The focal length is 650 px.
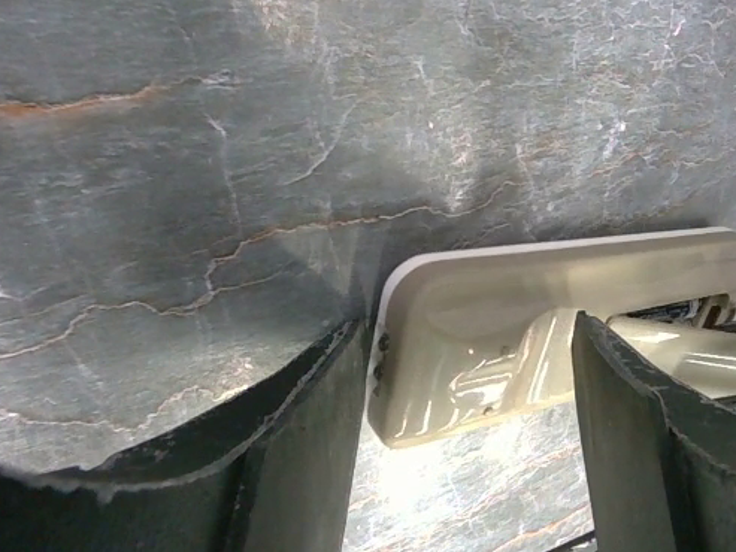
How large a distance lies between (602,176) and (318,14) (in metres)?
0.089

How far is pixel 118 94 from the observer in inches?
4.23

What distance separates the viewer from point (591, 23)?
13.7 cm

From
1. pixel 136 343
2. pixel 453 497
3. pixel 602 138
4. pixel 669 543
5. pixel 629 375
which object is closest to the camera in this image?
pixel 669 543

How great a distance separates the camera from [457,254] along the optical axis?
14.6cm

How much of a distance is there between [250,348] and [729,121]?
0.489 ft

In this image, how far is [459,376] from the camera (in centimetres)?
14.9

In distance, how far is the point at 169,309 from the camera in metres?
0.131

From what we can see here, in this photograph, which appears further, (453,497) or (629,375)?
(453,497)

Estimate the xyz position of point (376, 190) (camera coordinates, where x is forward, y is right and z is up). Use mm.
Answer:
(137, 2, 18)

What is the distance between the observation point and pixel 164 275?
127 millimetres

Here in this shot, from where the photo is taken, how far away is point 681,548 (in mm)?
67

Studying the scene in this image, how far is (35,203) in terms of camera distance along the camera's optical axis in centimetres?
11.1

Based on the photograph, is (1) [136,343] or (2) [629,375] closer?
(2) [629,375]

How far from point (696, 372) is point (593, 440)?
0.073m

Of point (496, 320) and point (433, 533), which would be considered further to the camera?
point (433, 533)

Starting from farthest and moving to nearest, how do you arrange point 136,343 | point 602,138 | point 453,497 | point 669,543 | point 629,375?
point 453,497 > point 602,138 > point 136,343 > point 629,375 > point 669,543

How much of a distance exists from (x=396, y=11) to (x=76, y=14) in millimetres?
52

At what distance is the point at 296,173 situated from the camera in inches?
5.00

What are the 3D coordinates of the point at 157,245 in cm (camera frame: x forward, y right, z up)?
(12.3, -3.7, 0.6)

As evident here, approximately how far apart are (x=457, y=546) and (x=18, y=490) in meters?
0.205

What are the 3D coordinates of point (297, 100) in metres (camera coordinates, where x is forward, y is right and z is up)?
(0.120, -0.012, 0.032)
